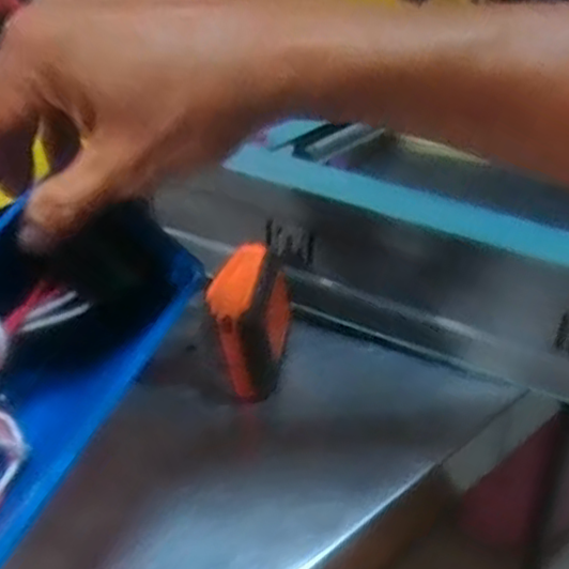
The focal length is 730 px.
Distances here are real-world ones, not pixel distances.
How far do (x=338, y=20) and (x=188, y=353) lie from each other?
0.810 ft

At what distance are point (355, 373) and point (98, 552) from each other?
7.31 inches

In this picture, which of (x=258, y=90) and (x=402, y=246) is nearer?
(x=258, y=90)

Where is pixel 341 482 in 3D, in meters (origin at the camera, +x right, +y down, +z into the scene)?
(0.033, 0.113, 0.405)

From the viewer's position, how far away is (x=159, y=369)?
45.9 centimetres

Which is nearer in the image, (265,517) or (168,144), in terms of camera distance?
(168,144)

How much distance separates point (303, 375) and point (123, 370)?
0.165m

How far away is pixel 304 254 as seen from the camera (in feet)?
1.617

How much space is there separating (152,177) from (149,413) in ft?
0.671

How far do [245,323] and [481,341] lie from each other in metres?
0.149

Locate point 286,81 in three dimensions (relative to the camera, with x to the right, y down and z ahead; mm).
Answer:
(2, -71, 266)

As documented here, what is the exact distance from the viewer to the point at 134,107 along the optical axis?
267mm

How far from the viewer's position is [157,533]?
39.3cm

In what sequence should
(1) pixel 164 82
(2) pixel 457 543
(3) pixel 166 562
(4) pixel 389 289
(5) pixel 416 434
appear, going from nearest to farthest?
(1) pixel 164 82 < (3) pixel 166 562 < (5) pixel 416 434 < (4) pixel 389 289 < (2) pixel 457 543

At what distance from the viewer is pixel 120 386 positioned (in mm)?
334

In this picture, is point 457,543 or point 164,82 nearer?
point 164,82

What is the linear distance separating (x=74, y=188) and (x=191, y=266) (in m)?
0.065

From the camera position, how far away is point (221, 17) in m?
0.270

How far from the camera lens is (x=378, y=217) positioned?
447 mm

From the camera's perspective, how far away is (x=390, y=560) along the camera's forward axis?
3.651 ft

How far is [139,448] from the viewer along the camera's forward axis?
16.93 inches

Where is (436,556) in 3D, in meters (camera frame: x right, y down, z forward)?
(0.248, 0.443, 1.130)

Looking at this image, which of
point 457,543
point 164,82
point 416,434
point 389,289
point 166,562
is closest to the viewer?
point 164,82
